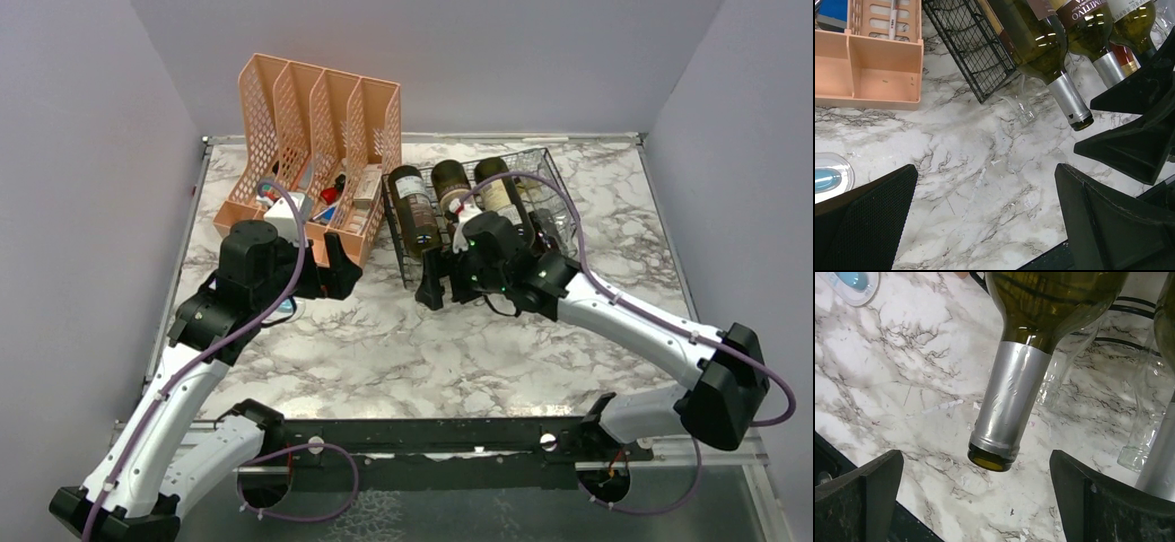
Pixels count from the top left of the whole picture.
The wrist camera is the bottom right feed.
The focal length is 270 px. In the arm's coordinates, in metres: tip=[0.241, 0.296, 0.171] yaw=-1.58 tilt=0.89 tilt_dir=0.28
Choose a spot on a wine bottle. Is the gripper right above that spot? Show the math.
Wine bottle: at (1011, 396)
Going straight down, the gripper lands at: (977, 456)
Gap right in the picture ≈ 0.020 m
Gap up in the picture ≈ 0.032 m
Picture right, in the arm's axes = (cos(yaw), sin(yaw)) = (cos(-1.58), sin(-1.58)) = (-0.009, -1.000)
Picture up, in the arm's axes = (-sin(yaw), cos(yaw)) = (1.000, -0.009)
Move = gap right × picture right + gap up × picture up = 0.020 × (-0.009, -1.000) + 0.032 × (1.000, -0.009) = (0.032, -0.020) m
Target = tip + move = (0.241, 0.296) + (0.032, -0.020) = (0.273, 0.276) m
Length of the move = √(0.032² + (-0.020)²) = 0.038 m
Lined up (within 0.02 m)? 0.038 ≥ 0.02, so no
